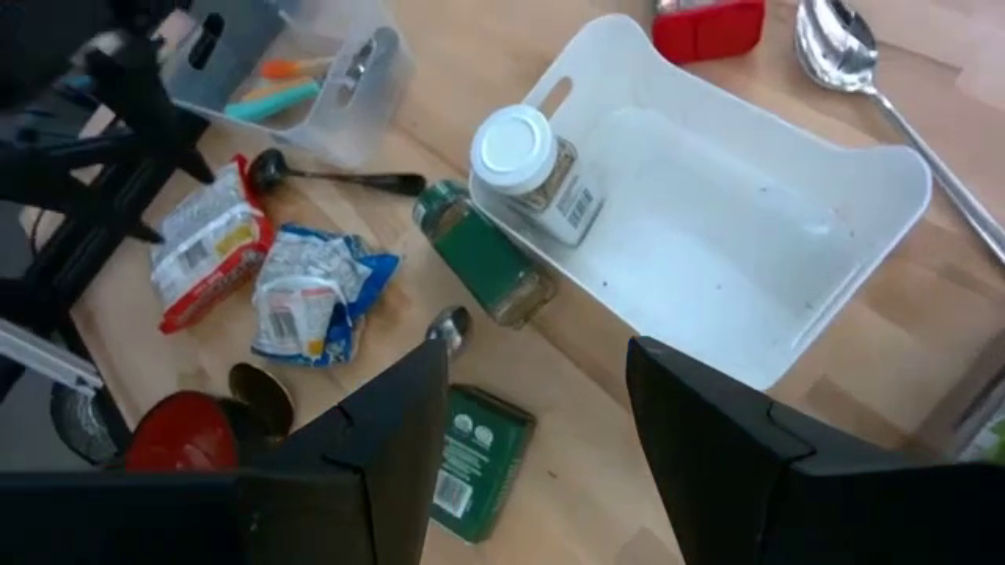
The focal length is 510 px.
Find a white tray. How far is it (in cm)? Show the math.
Pixel: (756, 217)
Edge pixels: (634, 326), (742, 101)
Size in the image = sqrt((742 - 634)^2 + (326 - 101)^2) = 250 px
Actual size ≈ 14.3 cm
Depth = focal length * actual size / size in the image = 510 * 14.3 / 250 = 29.2 cm
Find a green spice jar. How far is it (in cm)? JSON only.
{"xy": [504, 280], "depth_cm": 31.9}
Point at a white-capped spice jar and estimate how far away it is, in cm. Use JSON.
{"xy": [525, 162], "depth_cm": 25.5}
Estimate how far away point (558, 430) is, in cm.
32.8
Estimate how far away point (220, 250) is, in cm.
43.2
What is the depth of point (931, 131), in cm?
29.1
